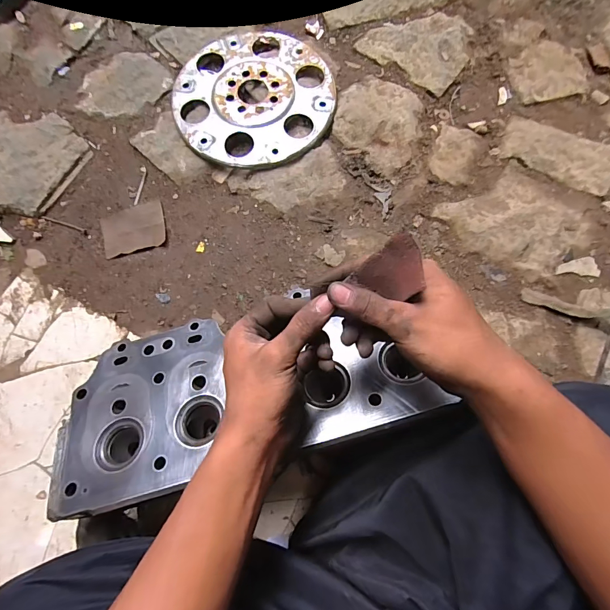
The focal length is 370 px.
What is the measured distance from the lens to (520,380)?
23.8 cm

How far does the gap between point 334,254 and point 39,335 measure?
44.2cm

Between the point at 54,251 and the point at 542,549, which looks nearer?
the point at 542,549

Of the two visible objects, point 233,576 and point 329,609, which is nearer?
point 233,576

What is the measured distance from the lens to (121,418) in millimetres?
382

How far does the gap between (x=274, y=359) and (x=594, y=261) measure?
1.822ft

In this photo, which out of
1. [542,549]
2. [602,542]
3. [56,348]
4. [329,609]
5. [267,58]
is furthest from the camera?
[267,58]

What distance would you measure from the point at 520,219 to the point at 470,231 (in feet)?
0.26

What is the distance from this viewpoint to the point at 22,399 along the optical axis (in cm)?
50.8

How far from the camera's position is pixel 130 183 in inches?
23.14

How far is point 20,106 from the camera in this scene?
1.991ft

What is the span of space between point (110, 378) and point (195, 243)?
240mm

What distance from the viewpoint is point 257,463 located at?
27.0cm

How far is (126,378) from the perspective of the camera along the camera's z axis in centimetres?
40.5

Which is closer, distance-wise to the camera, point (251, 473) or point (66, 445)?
point (251, 473)

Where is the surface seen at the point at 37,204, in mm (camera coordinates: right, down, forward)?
(-407, -153, 564)

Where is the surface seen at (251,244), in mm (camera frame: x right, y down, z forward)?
(-82, -93, 564)

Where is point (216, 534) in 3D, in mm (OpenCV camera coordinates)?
(-61, 156, 253)

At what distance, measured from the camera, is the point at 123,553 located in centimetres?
30.5

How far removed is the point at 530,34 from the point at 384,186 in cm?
40.0

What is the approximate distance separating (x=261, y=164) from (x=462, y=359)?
17.80 inches

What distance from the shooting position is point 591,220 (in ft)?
1.86

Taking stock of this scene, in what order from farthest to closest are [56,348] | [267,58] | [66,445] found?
1. [267,58]
2. [56,348]
3. [66,445]
